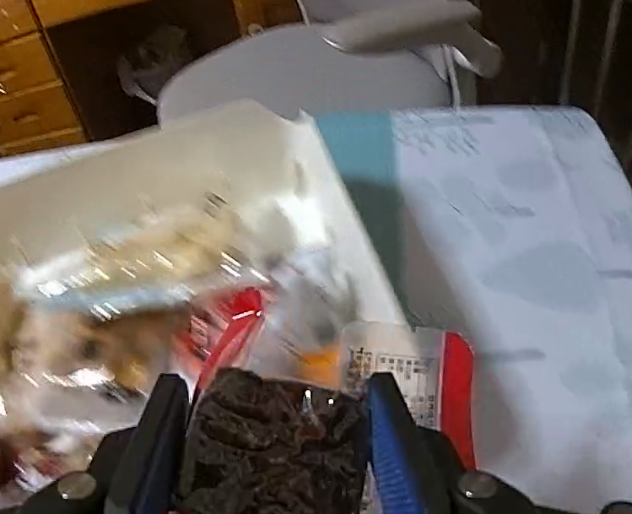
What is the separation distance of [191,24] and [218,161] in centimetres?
140.7

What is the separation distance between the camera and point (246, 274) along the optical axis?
26.5 cm

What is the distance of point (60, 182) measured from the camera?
1.125ft

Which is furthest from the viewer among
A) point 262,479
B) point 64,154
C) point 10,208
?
point 64,154

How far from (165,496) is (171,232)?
22.1cm

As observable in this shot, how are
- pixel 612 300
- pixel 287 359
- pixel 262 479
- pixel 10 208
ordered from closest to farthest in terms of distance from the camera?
1. pixel 262 479
2. pixel 287 359
3. pixel 612 300
4. pixel 10 208

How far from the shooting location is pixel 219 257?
10.79 inches

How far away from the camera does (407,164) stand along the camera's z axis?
0.41 m

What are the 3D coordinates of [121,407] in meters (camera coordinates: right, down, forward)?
(-0.105, 0.082, 0.258)

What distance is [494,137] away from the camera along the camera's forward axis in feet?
1.39

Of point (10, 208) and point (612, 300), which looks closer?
point (612, 300)

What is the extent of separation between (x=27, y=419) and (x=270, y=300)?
0.18 metres

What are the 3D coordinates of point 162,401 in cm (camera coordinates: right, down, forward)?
(-3.0, 2.9, 9.6)

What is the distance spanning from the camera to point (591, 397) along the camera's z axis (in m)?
0.27

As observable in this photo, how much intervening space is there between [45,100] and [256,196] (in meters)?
1.15

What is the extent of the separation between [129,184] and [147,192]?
0.61 inches

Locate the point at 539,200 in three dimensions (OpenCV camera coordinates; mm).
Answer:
(173, -43, 371)

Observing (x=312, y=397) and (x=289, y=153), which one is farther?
(x=289, y=153)

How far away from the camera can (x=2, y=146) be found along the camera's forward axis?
132.2 cm

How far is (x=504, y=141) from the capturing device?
1.380ft

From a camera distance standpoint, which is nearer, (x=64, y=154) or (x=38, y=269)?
(x=38, y=269)

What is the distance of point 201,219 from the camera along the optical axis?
0.979 feet

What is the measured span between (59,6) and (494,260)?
117.6 centimetres
